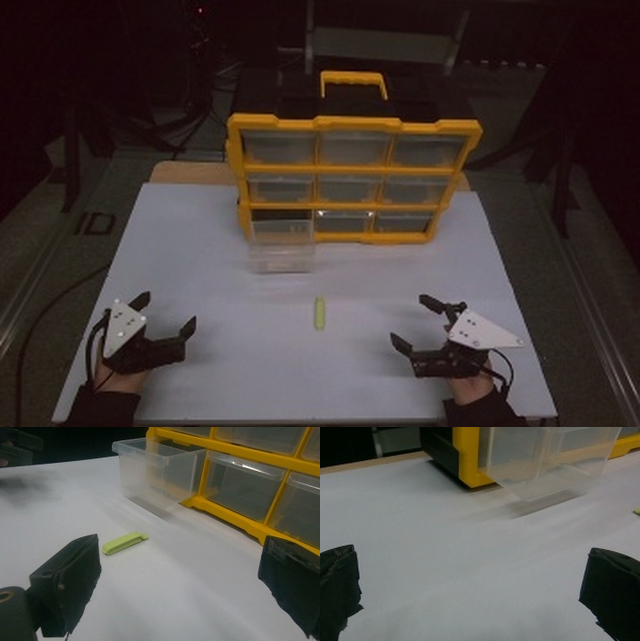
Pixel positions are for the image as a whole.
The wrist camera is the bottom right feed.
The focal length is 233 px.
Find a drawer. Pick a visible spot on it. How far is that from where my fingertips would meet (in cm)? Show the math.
Where the fingertips would meet: pixel (467, 562), depth ≈ 11.4 cm
Drawer: pixel (548, 455), depth ≈ 20.5 cm
Forward = object depth − fingertip depth = 20.5 − 11.4 = 9.1 cm
Right of the fingertips ≈ 7.9 cm
Down from the fingertips ≈ -8.9 cm
Total distance = √(forward² + right² + down²) = √(9.1² + 7.9² + (-8.9)²) = 15.0 cm
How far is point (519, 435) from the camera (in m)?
0.210
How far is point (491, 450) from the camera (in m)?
0.250
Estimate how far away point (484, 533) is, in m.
0.230
